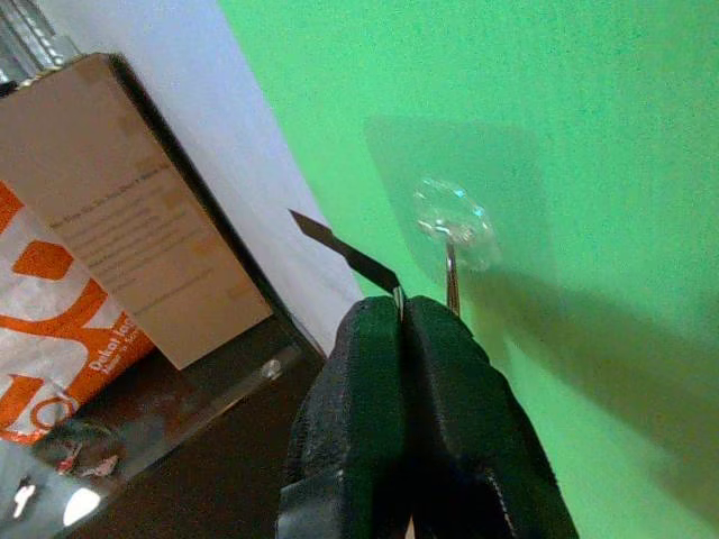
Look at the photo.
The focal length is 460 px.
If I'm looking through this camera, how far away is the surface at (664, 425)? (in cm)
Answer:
It's about 8.3cm away.
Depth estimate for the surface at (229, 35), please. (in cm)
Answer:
Its depth is about 16.2cm.
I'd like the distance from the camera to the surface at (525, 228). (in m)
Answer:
Depth: 0.083m.
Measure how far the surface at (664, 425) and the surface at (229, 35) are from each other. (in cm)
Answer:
Approximately 17.3cm.
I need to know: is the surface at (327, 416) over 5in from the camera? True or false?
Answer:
false
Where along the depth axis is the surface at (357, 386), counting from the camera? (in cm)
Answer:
I'd say 6.5cm.
